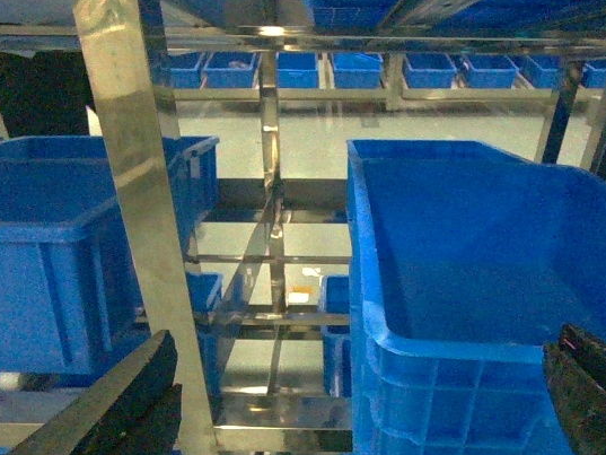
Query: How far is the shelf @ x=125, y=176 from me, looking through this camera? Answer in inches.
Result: ~11.9 in.
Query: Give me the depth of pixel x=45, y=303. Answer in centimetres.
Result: ~45.8 cm.
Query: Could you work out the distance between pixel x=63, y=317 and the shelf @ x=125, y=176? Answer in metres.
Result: ~0.242 m.
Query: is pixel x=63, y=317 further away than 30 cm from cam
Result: Yep.
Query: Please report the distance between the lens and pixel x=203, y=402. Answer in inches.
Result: ~16.5 in.
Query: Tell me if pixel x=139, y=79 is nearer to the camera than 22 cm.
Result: Nope.
